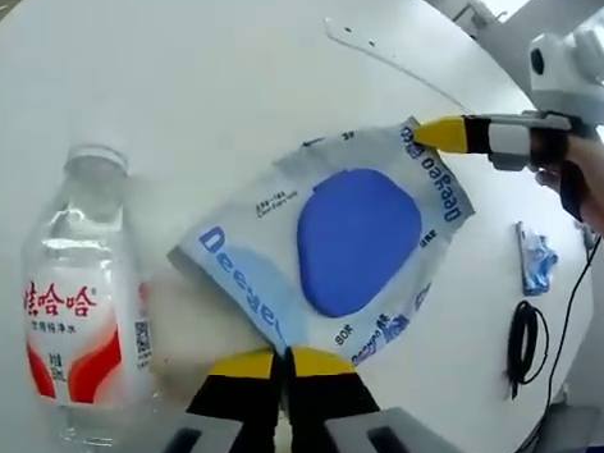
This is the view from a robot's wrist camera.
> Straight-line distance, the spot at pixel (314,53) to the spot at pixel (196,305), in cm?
24.0 cm.
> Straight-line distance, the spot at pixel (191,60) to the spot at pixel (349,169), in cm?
14.7 cm.
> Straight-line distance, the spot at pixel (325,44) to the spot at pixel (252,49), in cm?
8.9 cm.
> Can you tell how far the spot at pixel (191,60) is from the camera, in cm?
16.7 cm.
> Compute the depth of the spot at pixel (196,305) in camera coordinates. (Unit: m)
0.126 m.
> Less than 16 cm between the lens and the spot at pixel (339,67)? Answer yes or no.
No.
